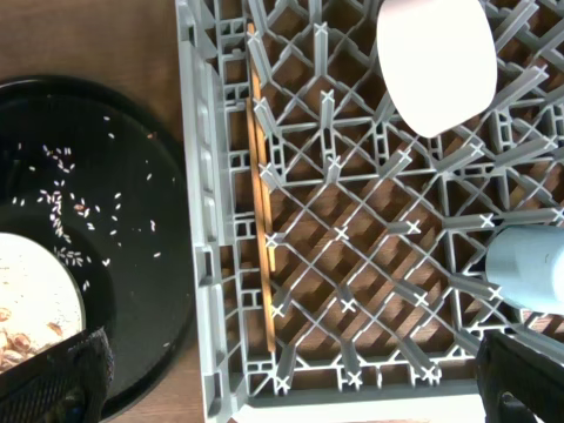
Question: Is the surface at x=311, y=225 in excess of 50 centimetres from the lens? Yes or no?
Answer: No.

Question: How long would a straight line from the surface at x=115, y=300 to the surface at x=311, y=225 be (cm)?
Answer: 21.5 centimetres.

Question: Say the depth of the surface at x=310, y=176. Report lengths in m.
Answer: 0.373 metres.

